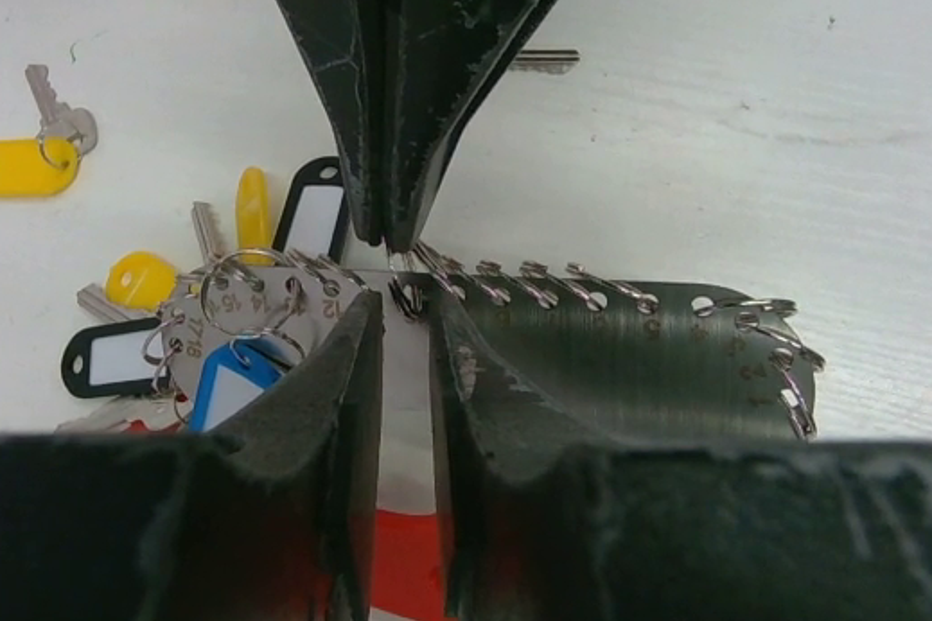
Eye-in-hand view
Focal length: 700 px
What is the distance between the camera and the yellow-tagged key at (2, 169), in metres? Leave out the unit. 0.249
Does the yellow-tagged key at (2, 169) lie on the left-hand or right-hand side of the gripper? left
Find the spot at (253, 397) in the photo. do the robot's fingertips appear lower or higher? higher
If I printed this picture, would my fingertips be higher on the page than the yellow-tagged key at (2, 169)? no
